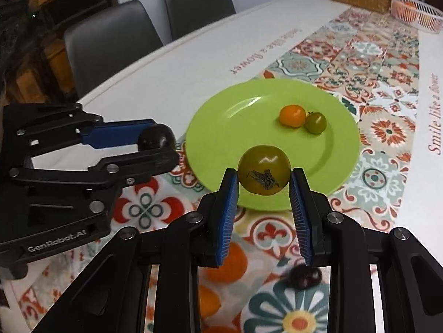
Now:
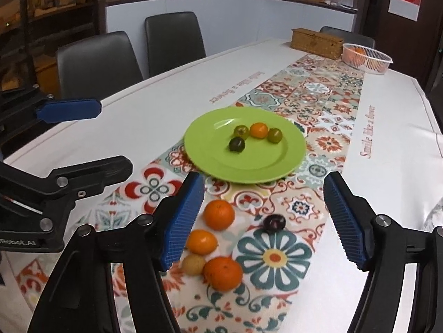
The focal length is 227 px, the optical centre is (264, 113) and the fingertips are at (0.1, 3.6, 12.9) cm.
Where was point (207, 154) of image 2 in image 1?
[218, 156]
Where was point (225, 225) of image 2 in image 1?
[233, 276]
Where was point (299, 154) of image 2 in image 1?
[350, 152]
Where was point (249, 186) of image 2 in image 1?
[274, 211]
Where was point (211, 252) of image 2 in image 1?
[213, 314]
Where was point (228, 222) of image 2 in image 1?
[239, 272]
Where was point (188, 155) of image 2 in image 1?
[188, 159]
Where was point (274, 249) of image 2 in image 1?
[300, 310]
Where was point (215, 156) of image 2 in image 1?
[229, 160]
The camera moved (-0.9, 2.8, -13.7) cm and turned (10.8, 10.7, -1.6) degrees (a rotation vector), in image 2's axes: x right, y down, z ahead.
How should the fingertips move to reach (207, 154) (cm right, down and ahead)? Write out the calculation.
Same point in image 1: (218, 156)
Lens distortion: small
With the camera's turn undone = (218, 156) rotated by (-10.8, -10.7, 1.6) degrees = (165, 205)
Parallax in y = 205 - 154 = 51 px
Pixels from centre = 205 - 113 = 92 px
Depth = (focal length * move down - pixels from centre * move ahead) / parallax = (227 * 2.8 - 92 * (-13.7)) / 51 = (635.6 - (-1260.4)) / 51 = 1896 / 51 = 37.2 cm
Right of the camera: about -9.6 cm
Down from the camera: about 6.9 cm
Offset = (right, down, depth) - fingertips = (-9.6, 6.9, 37.2) - (0.1, 3.6, 12.9) = (-9.7, 3.3, 24.3) cm
Between the fingers? no
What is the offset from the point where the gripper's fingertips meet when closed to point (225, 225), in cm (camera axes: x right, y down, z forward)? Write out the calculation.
Same point in image 1: (233, 276)
Lens distortion: too large to triangulate
Depth by eye: about 25.1 cm
Right of the camera: about -4.8 cm
Down from the camera: about 13.7 cm
Offset = (right, down, depth) - fingertips = (-4.8, 13.7, 25.1) - (0.1, 3.6, 12.9) = (-4.9, 10.1, 12.2) cm
Between the fingers? no
